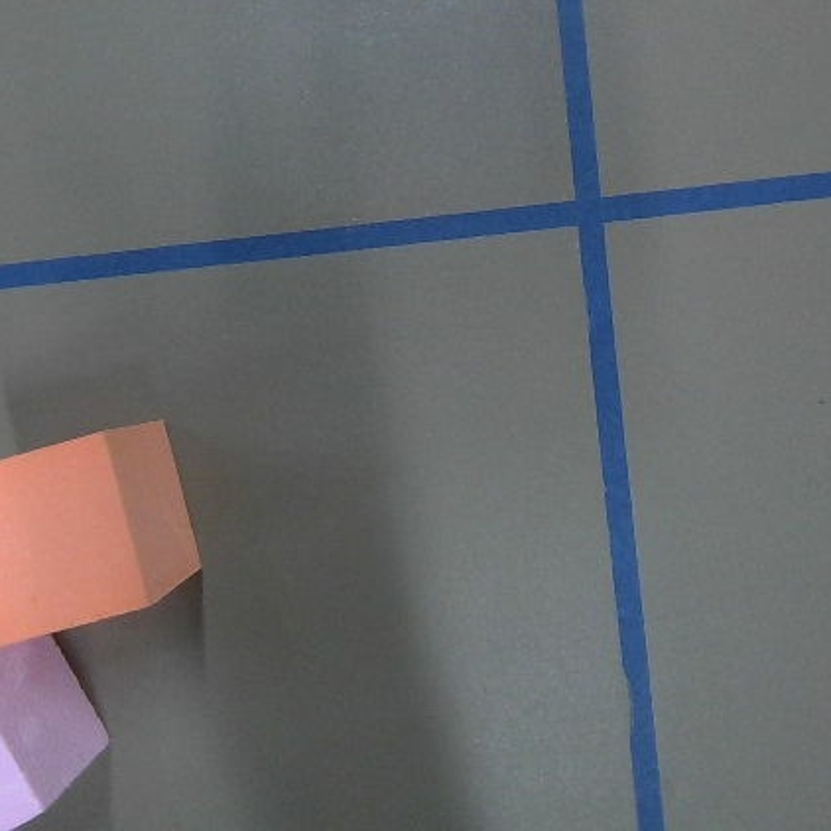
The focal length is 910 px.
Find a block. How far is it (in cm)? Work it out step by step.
Position in the image: (73, 530)
Edges: (51, 447), (98, 620)
Apparent size = √((98 - 51)² + (620 - 447)²) = 179 px
True size ≈ 6.1 cm
Depth = focal length × true size / apparent size = 910 × 6.1 / 179 = 31.0 cm
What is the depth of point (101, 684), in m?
0.37
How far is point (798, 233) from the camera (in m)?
0.35
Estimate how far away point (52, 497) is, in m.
0.31
